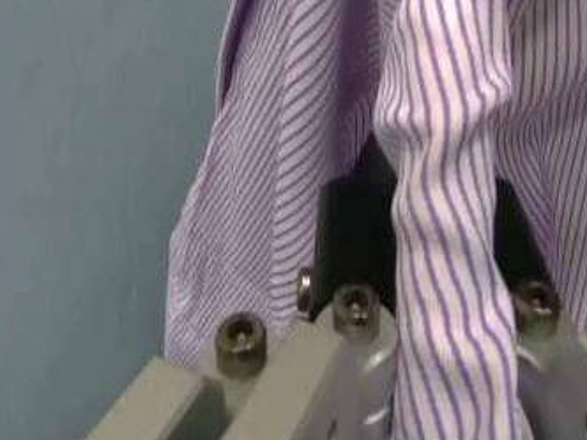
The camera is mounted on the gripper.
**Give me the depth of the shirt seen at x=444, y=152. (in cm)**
In this image, the depth of the shirt seen at x=444, y=152 is roughly 9.4 cm.

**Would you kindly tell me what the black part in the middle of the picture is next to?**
The black part is next to the fabric, which partly covers it.

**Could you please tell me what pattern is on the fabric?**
Purple and white stripes

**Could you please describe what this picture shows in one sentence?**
A close-up view shows purple and white striped fabric, likely a shirt, hanging in front of a plain blue-grey surface, with grey gripper parts and metal bolts at the bottom.

